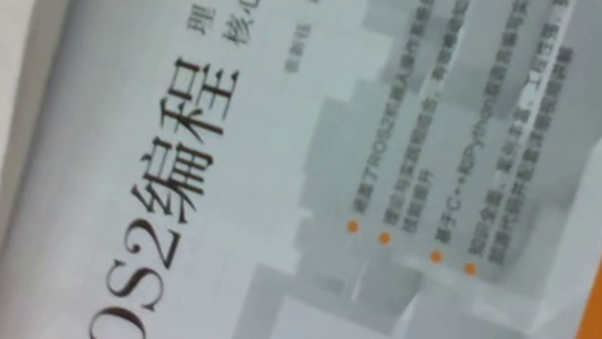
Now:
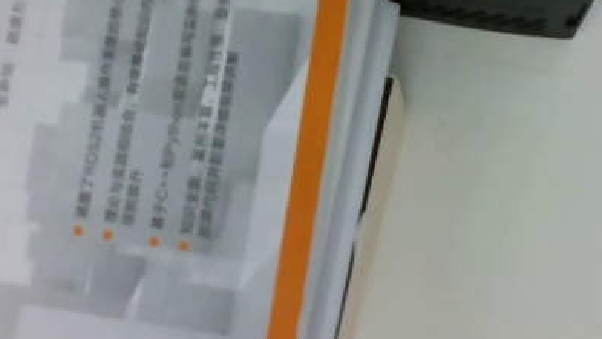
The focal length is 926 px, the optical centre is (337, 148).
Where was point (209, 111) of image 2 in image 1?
[525, 115]
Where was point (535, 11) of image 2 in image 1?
out of view
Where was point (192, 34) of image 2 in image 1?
[520, 19]
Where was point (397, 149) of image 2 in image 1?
out of view
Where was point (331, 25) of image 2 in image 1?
out of view
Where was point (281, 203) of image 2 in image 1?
[599, 242]
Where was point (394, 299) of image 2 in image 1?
out of view
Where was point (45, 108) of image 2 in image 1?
[337, 80]
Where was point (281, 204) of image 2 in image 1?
[598, 244]
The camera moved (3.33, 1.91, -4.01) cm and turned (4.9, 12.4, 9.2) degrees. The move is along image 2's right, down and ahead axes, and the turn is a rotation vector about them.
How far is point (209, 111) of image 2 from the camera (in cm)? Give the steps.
In image 1: (525, 115)
Lens distortion: small
Corrected for the turn = (525, 115) rotated by (-4.9, -12.4, -9.2) degrees = (322, 181)
Shift in x = 322 - 209 = 113 px
Pixels from centre = 322 - 337 = -15 px
Depth = (focal length * move right - pixels from centre * move ahead) / shift = (926 * 3.33 - (-15) * (-4.01)) / 113 = (3083.58 - 60.15) / 113 = 3023.43 / 113 = 26.8 cm
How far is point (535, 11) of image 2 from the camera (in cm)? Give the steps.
In image 1: out of view, so can't triangulate
Depth ≈ 30.9 cm
